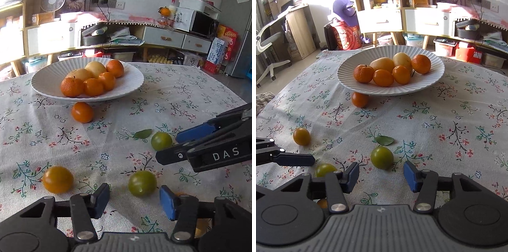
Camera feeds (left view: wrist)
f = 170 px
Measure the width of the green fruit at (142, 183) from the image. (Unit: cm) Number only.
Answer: 3.1
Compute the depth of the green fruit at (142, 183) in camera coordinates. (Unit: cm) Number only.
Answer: 15.9
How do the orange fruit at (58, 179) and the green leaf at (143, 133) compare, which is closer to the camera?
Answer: orange fruit
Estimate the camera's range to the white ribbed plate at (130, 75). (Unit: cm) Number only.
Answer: 30.7
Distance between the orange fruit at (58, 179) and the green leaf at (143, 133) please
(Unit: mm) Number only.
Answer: 137
